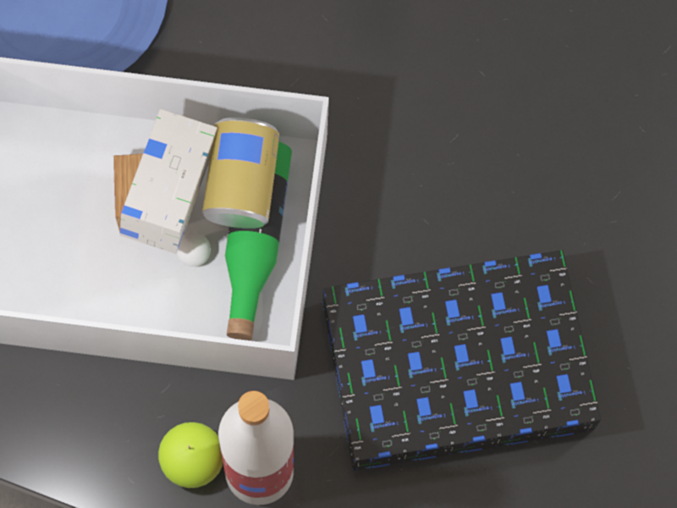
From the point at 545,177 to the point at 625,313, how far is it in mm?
190

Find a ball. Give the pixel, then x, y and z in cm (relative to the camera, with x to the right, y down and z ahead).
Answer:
(194, 249), at (-16.5, -0.5, 203.7)

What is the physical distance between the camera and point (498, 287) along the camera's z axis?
6.621ft

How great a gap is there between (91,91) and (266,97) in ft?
0.685

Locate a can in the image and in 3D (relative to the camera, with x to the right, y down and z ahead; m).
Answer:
[241,173], at (-0.107, -0.089, 1.965)

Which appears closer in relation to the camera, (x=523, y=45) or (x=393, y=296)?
(x=393, y=296)

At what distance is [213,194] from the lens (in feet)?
6.460

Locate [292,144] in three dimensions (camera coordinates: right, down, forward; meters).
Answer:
(-0.055, -0.130, 2.123)

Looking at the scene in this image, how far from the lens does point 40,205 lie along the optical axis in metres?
2.091

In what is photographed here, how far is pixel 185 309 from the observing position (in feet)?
6.739

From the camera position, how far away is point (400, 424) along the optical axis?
1.964 meters

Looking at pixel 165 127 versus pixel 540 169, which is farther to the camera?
pixel 540 169

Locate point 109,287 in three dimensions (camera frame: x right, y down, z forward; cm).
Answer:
(-26.4, 3.9, 206.0)

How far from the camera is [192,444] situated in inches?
76.33

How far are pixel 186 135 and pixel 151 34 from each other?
0.722 feet

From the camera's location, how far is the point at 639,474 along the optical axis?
2007 millimetres

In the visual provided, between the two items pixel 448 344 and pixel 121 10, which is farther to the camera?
pixel 121 10

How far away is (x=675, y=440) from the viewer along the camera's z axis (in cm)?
202.1

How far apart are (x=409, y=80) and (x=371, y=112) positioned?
2.45 inches
